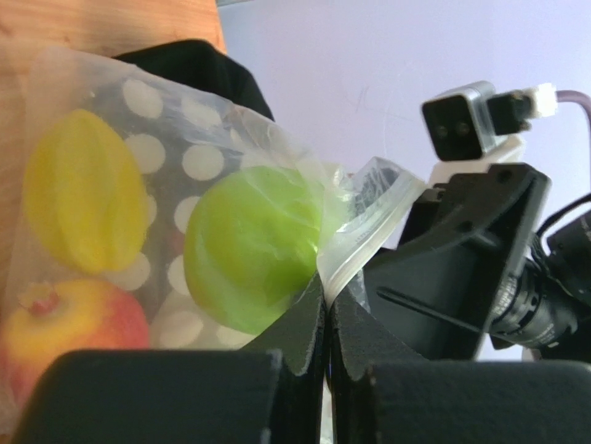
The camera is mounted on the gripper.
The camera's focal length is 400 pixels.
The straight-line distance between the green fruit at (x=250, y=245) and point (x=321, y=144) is 0.60 meters.
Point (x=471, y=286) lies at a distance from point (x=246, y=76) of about 0.31 meters.
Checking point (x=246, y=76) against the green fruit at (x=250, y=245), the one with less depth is the green fruit at (x=250, y=245).
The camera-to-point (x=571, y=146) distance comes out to 0.63 meters.
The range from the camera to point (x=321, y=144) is 0.72 meters.
